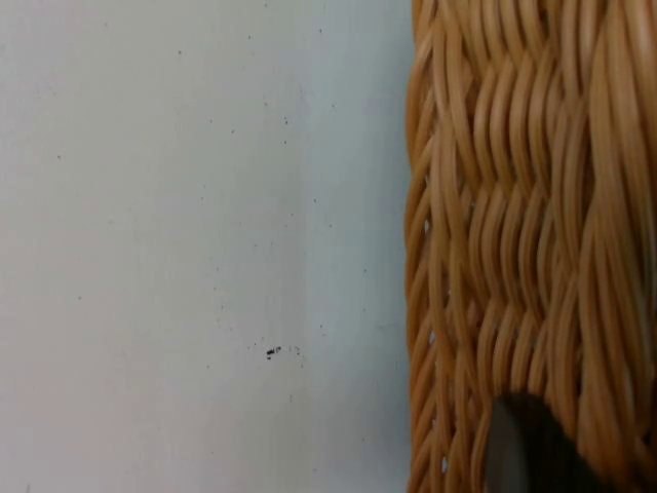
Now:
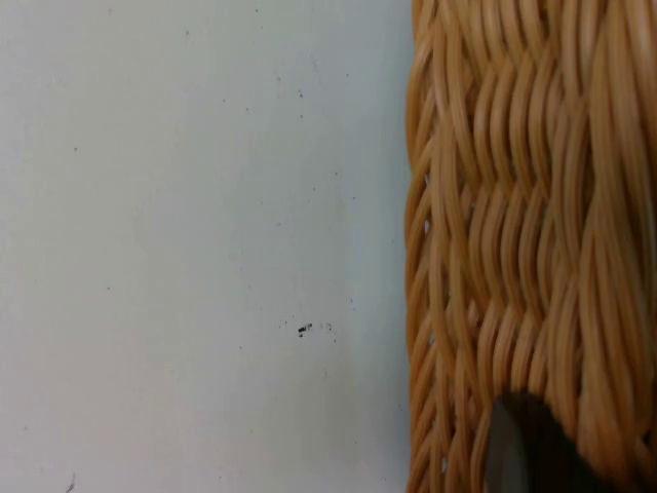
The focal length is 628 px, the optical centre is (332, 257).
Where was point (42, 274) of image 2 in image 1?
[17, 286]
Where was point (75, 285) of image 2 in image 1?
[49, 298]
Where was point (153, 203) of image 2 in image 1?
[135, 222]
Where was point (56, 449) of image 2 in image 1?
[16, 465]
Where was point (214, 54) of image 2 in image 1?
[207, 80]
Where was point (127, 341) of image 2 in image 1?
[97, 359]
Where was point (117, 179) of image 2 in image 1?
[101, 195]
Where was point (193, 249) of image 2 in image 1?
[171, 269]
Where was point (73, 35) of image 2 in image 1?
[70, 50]
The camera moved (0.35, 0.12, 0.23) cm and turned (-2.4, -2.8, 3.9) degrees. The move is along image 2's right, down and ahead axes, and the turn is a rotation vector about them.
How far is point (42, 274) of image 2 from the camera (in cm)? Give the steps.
Match in image 1: (17, 286)
Lens distortion: small
Without the rotation = (17, 286) rotated by (2.4, 2.8, -3.9) degrees = (57, 279)
Disparity in x = 57 − 42 = 15 px
Pixels from centre = 57 − 332 = -275 px
Depth = (focal length × move right − pixels from centre × move ahead) / disparity = (628 × 0.35 − (-275) × 0.23) / 15 = (219.8 − (-63.25)) / 15 = 283.05 / 15 = 18.9 cm
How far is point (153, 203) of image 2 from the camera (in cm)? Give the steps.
Match in image 1: (135, 222)
Lens distortion: small
Without the rotation = (135, 222) rotated by (2.4, 2.8, -3.9) degrees = (165, 209)
Disparity in x = 165 − 153 = 12 px
Pixels from centre = 165 − 332 = -167 px
Depth = (focal length × move right − pixels from centre × move ahead) / disparity = (628 × 0.35 − (-167) × 0.23) / 12 = (219.8 − (-38.41)) / 12 = 258.21 / 12 = 21.5 cm
